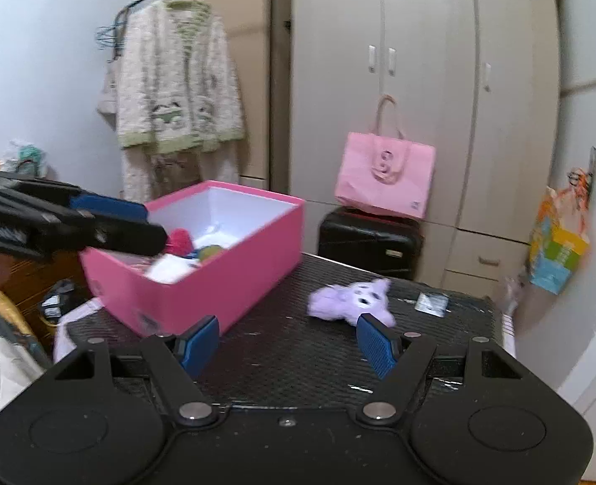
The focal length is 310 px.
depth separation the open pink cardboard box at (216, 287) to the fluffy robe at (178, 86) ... 0.677 m.
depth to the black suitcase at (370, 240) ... 1.013 m.
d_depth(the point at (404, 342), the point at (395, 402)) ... 0.037 m.
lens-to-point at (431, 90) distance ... 0.941 m.
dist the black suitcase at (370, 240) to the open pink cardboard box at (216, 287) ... 0.756 m.
